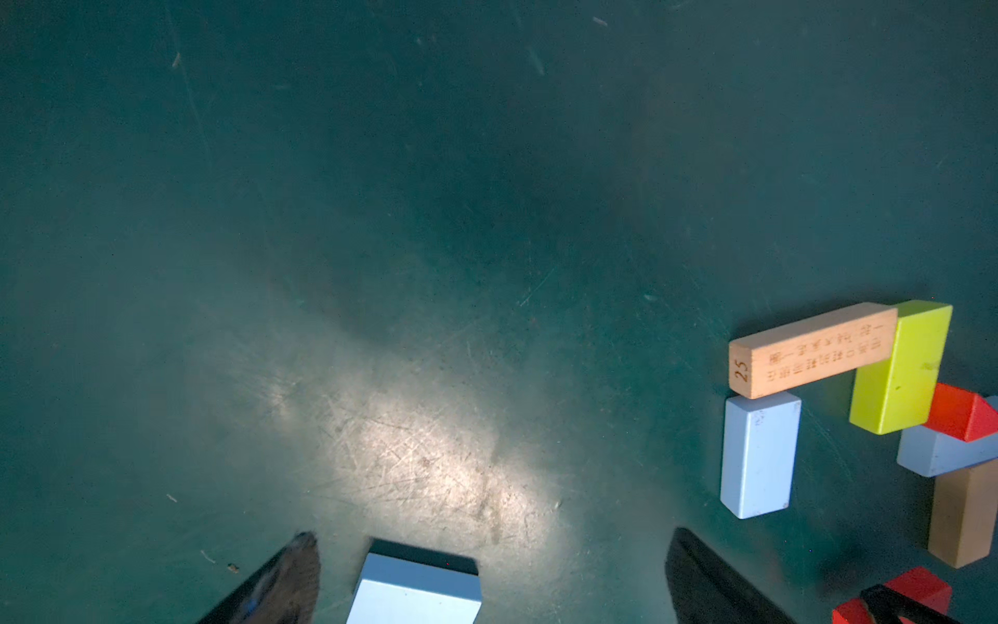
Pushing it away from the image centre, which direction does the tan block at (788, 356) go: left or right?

right

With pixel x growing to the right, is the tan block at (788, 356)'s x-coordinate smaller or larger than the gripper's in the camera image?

larger

